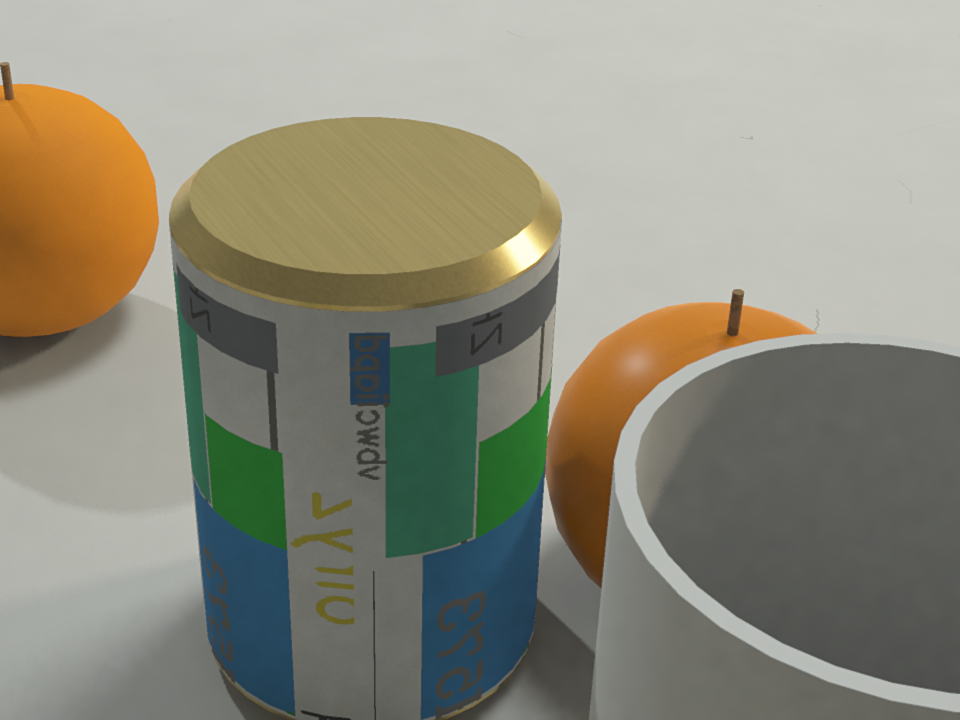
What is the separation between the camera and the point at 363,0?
0.692 m

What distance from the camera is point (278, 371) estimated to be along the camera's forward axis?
265 mm

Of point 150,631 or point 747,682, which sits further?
point 150,631

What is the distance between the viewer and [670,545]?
0.833 feet

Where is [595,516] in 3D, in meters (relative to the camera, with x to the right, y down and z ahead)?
(0.024, 0.033, 0.317)

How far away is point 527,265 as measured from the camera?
269 millimetres

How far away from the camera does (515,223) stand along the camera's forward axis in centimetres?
27.4

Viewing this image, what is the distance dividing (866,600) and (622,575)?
0.084m

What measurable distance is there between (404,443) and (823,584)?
3.17 inches

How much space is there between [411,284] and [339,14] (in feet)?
1.459

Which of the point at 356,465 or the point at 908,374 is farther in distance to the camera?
the point at 356,465

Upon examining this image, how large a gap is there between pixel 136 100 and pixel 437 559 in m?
0.353

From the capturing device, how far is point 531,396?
288 millimetres

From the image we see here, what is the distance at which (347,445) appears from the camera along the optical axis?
0.271 meters

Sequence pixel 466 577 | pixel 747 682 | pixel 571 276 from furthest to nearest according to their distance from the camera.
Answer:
pixel 571 276 → pixel 466 577 → pixel 747 682

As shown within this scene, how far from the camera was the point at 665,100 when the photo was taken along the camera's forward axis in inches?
23.80

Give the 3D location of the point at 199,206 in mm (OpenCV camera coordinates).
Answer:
(-51, -28, 276)

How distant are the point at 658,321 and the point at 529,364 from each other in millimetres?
57

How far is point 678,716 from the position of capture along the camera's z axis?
7.97 inches

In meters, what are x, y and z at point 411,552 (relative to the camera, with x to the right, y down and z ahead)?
(-0.013, 0.037, 0.286)

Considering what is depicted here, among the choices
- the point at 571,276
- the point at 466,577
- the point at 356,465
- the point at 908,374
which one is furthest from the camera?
the point at 571,276

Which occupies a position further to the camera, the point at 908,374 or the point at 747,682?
the point at 908,374

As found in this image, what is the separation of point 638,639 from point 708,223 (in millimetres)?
325
